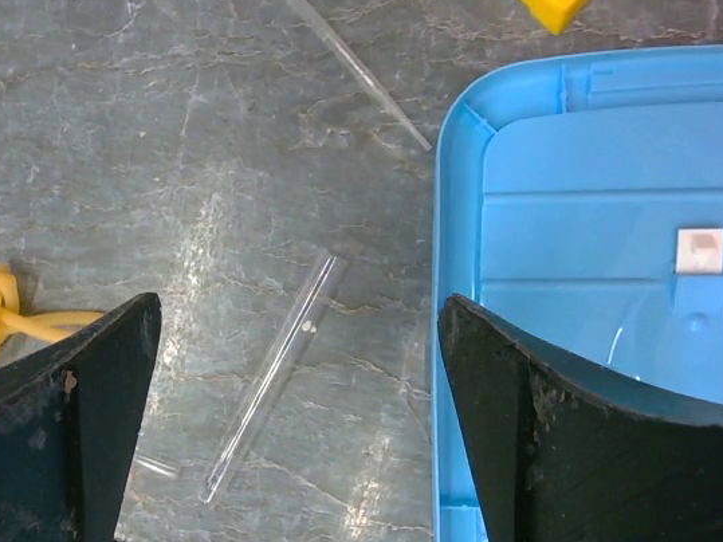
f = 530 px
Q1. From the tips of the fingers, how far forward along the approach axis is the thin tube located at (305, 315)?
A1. 0.064 m

